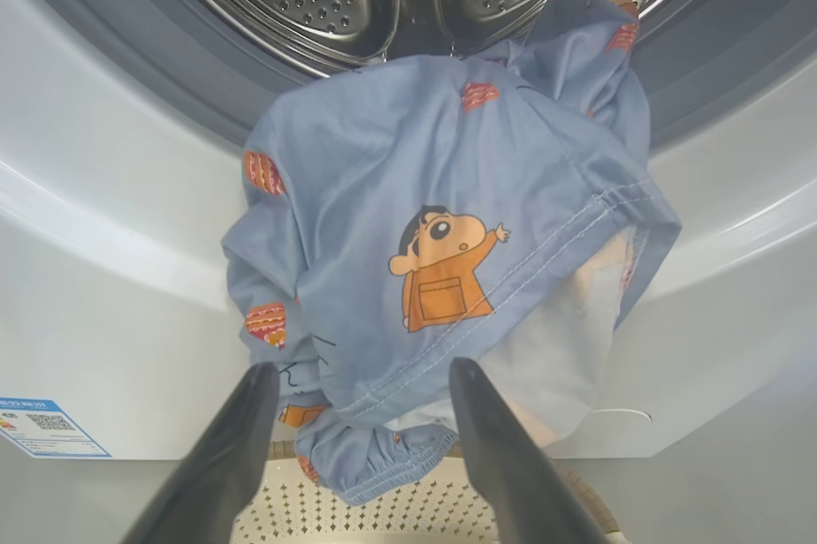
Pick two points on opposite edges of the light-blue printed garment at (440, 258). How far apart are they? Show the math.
True size ~ 17.7 cm
Edges: (240, 335), (651, 179)
Size in the image = sqrt((651 - 240)**2 + (335 - 179)**2) = 440 px
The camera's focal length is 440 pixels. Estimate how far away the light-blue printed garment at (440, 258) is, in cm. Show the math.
Depth = focal length * true size / size in the image = 440 * 17.7 / 440 = 17.7 cm
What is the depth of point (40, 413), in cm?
31.3
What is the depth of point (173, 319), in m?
0.23
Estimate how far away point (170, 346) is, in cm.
25.4
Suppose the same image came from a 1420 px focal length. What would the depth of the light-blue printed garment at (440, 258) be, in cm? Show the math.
Depth = focal length * true size / size in the image = 1420 * 17.7 / 440 = 57.1 cm
